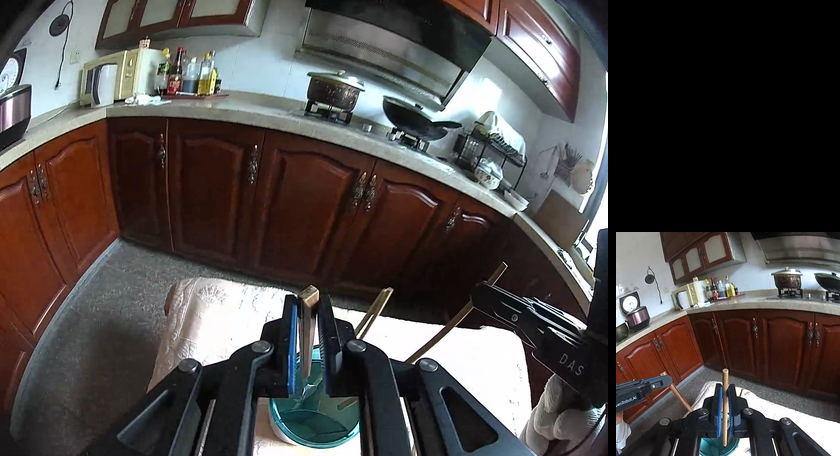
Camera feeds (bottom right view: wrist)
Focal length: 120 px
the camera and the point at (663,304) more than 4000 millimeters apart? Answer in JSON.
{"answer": false}
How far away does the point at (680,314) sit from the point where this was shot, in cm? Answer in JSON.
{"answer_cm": 122.8}
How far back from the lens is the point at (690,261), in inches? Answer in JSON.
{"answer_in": 49.5}
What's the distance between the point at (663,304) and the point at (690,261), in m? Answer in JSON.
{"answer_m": 0.727}
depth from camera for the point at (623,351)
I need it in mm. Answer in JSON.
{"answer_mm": 785}
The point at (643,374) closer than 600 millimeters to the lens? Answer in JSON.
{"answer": false}
